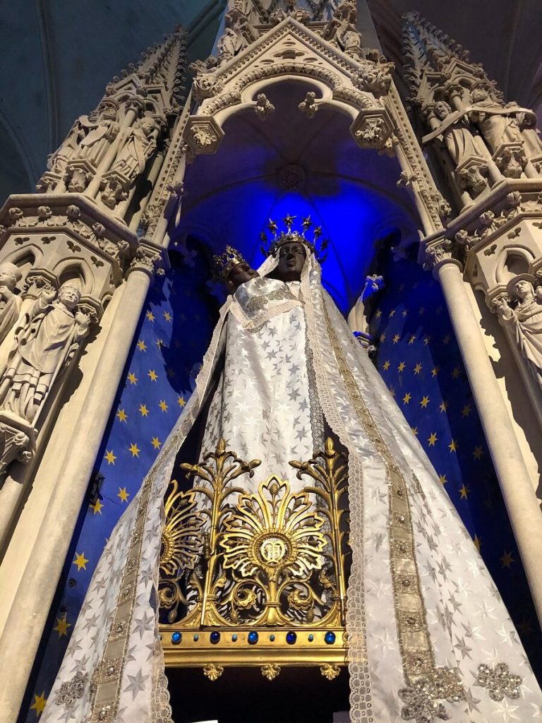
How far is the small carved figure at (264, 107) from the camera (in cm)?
513.3
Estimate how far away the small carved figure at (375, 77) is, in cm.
508.6
